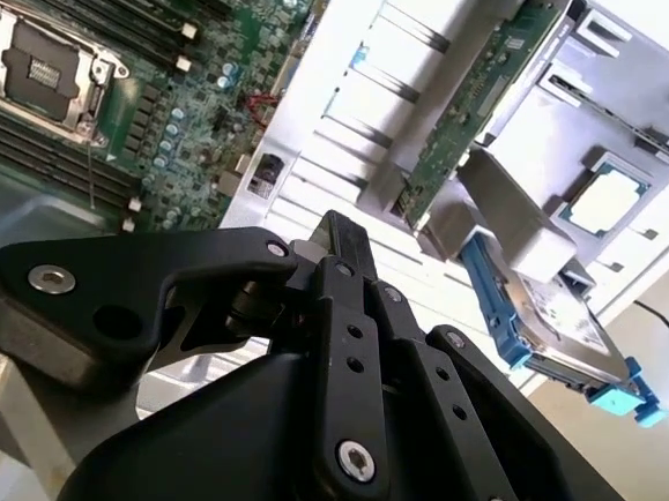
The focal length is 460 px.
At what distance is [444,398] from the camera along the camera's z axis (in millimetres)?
83

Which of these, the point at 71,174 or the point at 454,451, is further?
the point at 71,174

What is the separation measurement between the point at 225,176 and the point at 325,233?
0.624ft

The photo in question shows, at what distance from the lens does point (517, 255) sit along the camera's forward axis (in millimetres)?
251

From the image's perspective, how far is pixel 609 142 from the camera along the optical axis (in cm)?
35.7

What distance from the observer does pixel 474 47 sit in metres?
0.318

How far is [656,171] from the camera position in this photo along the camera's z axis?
368mm

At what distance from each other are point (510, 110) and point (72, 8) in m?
0.282

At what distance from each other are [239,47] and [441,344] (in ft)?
0.861

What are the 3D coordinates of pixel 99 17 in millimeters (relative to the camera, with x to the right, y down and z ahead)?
(-152, -151, 289)

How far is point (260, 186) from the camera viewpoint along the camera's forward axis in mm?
196

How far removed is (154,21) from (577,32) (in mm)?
273

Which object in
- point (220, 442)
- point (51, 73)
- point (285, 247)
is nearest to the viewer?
point (220, 442)

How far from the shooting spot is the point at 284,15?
0.294 metres

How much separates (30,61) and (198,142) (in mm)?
120

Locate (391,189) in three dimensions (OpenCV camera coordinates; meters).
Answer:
(0.043, -0.046, 0.349)

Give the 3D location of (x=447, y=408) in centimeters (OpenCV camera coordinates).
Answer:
(2.0, 2.8, 8.1)

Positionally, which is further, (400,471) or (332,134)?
(332,134)

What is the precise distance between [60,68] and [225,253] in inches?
11.42

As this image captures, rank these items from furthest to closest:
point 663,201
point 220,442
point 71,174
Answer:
point 663,201 > point 71,174 > point 220,442

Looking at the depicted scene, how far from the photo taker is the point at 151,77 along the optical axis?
0.311 metres

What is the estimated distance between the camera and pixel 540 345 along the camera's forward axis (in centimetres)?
27.6

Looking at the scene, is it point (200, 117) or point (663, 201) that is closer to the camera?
point (200, 117)
